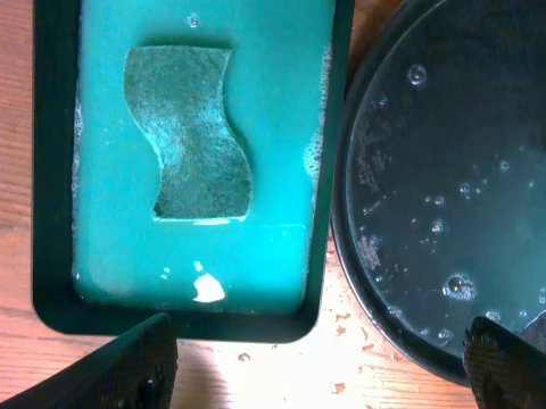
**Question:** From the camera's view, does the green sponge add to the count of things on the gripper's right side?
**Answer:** no

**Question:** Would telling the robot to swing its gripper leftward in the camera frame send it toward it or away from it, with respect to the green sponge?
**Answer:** toward it

